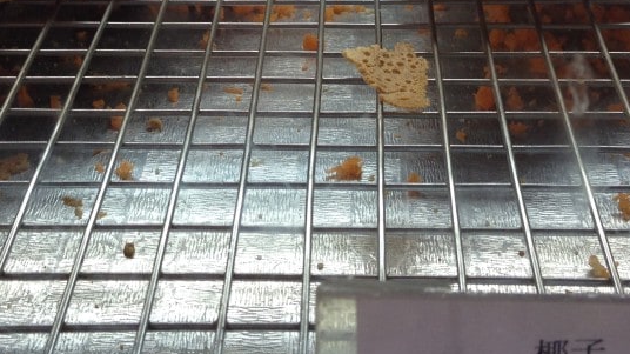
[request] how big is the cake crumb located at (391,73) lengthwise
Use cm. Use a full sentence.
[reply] The estimate for the length of the cake crumb located at (391,73) is 2.4 centimetres.
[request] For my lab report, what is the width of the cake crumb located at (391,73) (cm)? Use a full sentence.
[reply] In reality, the cake crumb located at (391,73) is 1.5 centimetres wide.
